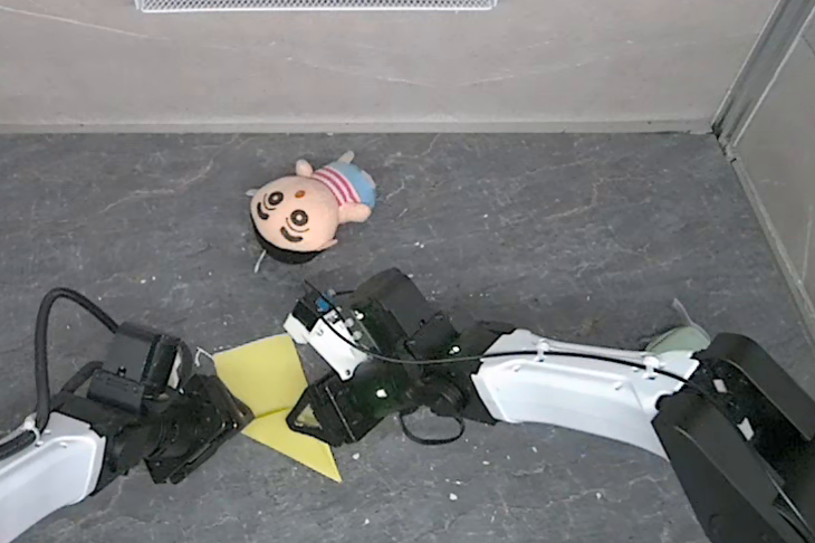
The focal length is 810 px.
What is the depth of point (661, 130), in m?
1.274
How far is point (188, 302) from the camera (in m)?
1.040
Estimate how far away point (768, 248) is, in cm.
116.3
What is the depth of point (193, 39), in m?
1.153
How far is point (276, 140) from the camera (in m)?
1.231
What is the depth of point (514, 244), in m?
1.103
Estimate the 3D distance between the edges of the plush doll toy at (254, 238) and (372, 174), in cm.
18.3
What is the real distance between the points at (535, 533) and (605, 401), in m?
0.367
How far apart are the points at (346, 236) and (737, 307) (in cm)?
50.8
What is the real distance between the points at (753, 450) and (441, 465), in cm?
45.3
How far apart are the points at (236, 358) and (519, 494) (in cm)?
35.8
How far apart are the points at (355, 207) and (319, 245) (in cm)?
8.0
